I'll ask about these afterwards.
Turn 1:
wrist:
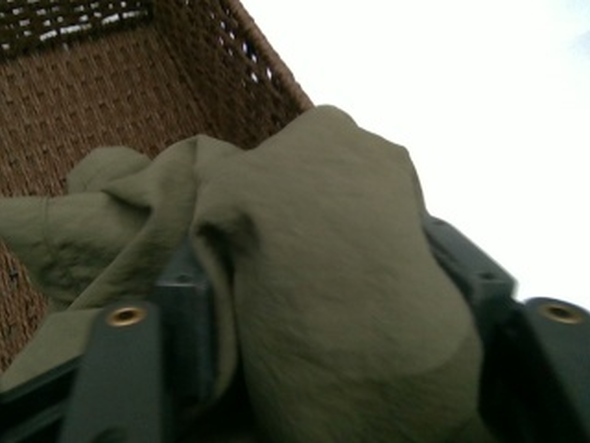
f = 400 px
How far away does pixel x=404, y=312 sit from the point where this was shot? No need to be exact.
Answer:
The range from the camera to pixel x=404, y=312 is 7cm.
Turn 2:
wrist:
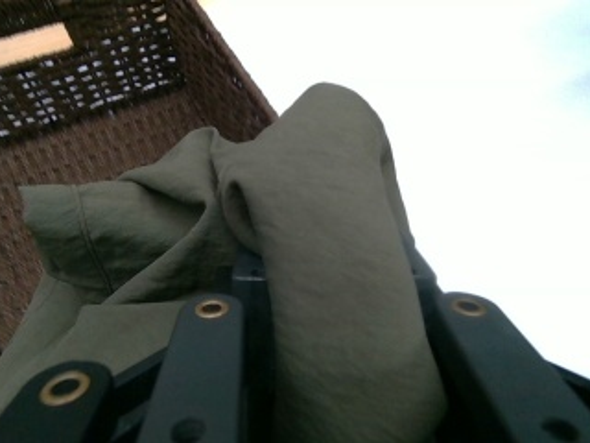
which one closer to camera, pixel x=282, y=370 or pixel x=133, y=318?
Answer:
Of pixel x=282, y=370 and pixel x=133, y=318, nearest the camera position is pixel x=282, y=370.
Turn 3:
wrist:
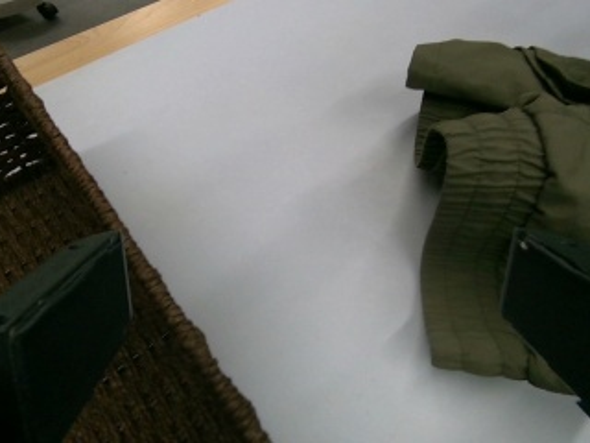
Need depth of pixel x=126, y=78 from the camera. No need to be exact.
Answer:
The distance from the camera to pixel x=126, y=78 is 38cm.
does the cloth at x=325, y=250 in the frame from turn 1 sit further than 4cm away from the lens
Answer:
Yes.
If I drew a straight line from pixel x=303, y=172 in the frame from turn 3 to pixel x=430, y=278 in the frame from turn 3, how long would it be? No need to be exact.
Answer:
The estimated distance from pixel x=430, y=278 in the frame from turn 3 to pixel x=303, y=172 in the frame from turn 3 is 12cm.
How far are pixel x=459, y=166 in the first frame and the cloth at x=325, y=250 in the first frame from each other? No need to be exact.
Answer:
The direct distance between pixel x=459, y=166 in the first frame and the cloth at x=325, y=250 in the first frame works out to 26cm.
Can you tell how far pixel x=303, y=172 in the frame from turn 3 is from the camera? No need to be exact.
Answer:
The distance from the camera to pixel x=303, y=172 in the frame from turn 3 comes out to 32cm.
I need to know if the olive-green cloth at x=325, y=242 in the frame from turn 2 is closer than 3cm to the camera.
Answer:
No.
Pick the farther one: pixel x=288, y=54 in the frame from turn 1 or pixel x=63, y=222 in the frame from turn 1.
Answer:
Between pixel x=288, y=54 in the frame from turn 1 and pixel x=63, y=222 in the frame from turn 1, the more distant from the lens is pixel x=288, y=54 in the frame from turn 1.
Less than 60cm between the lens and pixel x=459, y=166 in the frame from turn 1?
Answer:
Yes.
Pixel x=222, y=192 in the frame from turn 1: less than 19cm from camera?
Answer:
Yes.
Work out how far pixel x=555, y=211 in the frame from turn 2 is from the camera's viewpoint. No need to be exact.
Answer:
Looking through the camera, pixel x=555, y=211 in the frame from turn 2 is about 35cm away.
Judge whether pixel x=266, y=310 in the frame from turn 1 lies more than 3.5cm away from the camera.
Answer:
Yes.
